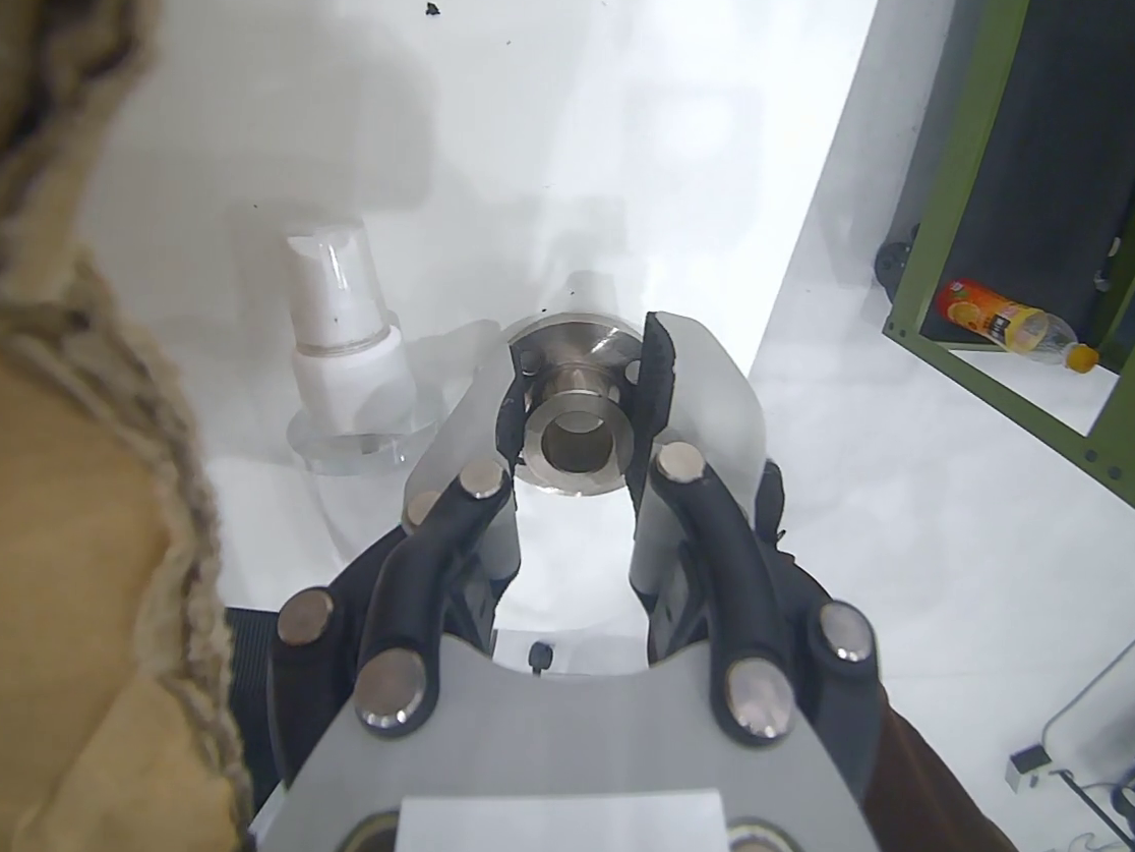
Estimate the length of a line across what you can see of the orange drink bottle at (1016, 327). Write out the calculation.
True size ≈ 6.3 cm
Opposite edges: (1006, 351), (1026, 305)
Apparent size = √((1026 - 1006)² + (351 - 305)²) = 50 px
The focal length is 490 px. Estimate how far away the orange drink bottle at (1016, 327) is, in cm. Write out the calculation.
Distance from the camera = focal length × true size / apparent size = 490 × 6.3 / 50 = 61.7 cm
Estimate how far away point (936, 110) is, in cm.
68.2
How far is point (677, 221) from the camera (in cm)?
12.8
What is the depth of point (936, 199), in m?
0.629
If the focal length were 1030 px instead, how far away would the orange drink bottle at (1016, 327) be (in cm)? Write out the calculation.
Distance from the camera = focal length × true size / apparent size = 1030 × 6.3 / 50 = 129.8 cm
